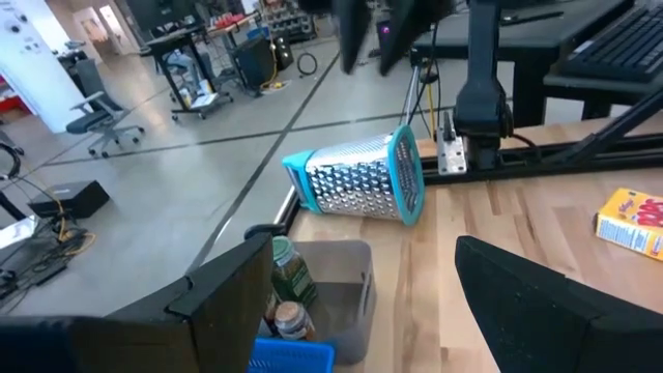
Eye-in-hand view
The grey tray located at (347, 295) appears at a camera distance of 0.49m.
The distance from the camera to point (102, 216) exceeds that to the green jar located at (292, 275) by 2.27m.
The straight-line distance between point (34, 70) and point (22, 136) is 1.49m.
